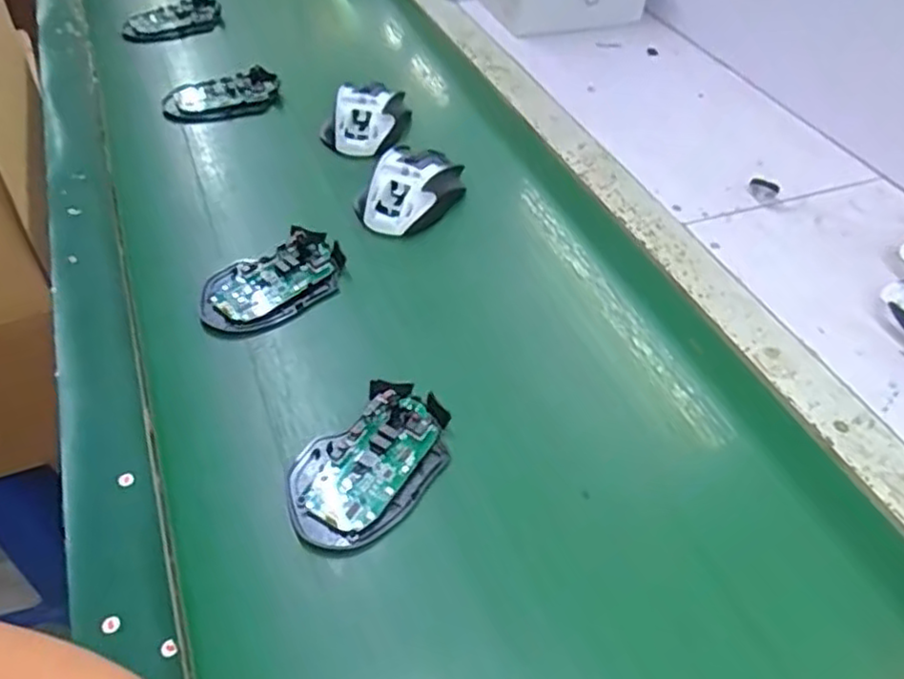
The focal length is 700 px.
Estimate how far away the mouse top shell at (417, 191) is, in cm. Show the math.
Endpoints: (362, 193), (465, 192)
Actual size ≈ 9.1 cm
Size in pixels = √((465 - 362)² + (193 - 192)²) = 103 px
Depth = focal length · actual size / size in pixels = 700 · 9.1 / 103 = 61.8 cm
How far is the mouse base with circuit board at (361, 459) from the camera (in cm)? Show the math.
Endpoints: (437, 399), (300, 538)
Actual size ≈ 12.0 cm
Size in pixels = √((437 - 300)² + (538 - 399)²) = 195 px
Depth = focal length · actual size / size in pixels = 700 · 12.0 / 195 = 43.1 cm
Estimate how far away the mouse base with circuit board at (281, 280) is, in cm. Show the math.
Endpoints: (203, 325), (338, 242)
Actual size ≈ 12.0 cm
Size in pixels = √((338 - 203)² + (325 - 242)²) = 158 px
Depth = focal length · actual size / size in pixels = 700 · 12.0 / 158 = 53.2 cm
